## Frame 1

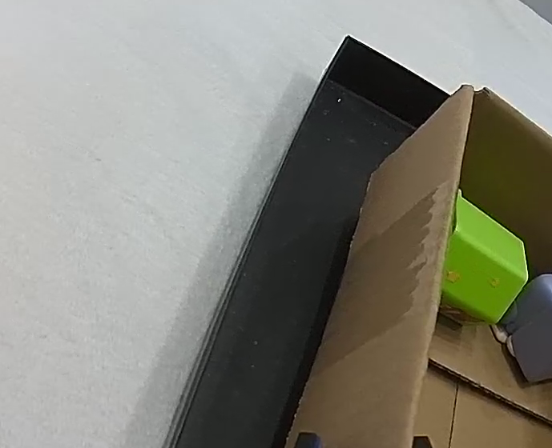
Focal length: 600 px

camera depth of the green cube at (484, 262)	25.6 cm
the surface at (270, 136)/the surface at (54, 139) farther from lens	the surface at (270, 136)
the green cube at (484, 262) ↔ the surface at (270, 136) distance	14.2 cm
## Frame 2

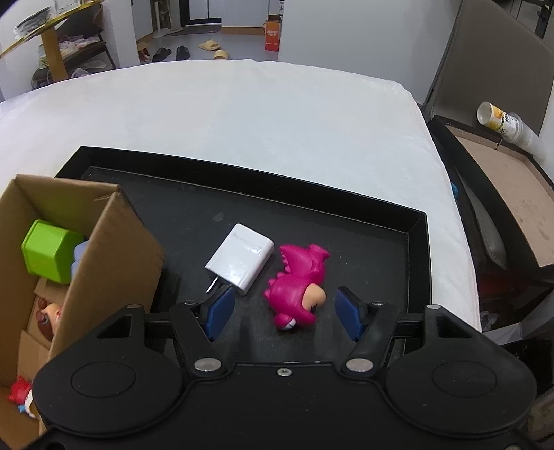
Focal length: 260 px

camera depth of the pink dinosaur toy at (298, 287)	17.8 cm
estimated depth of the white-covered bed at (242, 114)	35.8 cm
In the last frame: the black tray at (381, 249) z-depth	23.4 cm
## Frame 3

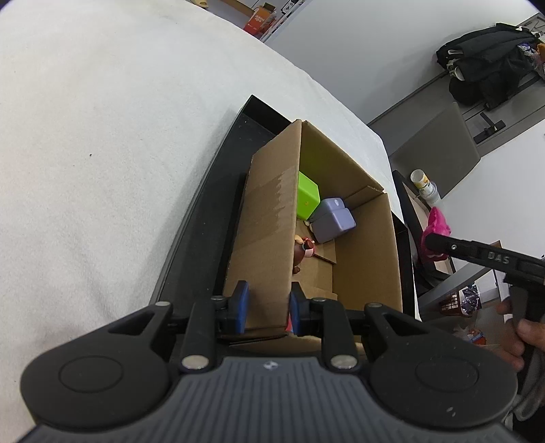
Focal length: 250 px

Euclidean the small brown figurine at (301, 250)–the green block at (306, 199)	5.5 cm
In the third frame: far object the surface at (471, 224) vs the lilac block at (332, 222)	the surface at (471, 224)
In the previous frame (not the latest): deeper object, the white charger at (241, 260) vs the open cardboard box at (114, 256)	the white charger
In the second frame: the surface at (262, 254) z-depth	20.3 cm
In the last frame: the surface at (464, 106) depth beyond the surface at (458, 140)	21.5 cm
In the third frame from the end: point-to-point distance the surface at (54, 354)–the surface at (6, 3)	22.4 cm
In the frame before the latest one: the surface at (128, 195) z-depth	25.1 cm
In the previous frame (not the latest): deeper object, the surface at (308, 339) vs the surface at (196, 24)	the surface at (196, 24)
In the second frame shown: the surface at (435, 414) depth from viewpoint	3.6 cm
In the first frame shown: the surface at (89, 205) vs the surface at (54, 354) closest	the surface at (54, 354)
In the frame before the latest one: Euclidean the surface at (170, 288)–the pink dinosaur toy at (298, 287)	10.9 cm
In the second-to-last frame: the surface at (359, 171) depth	29.8 cm
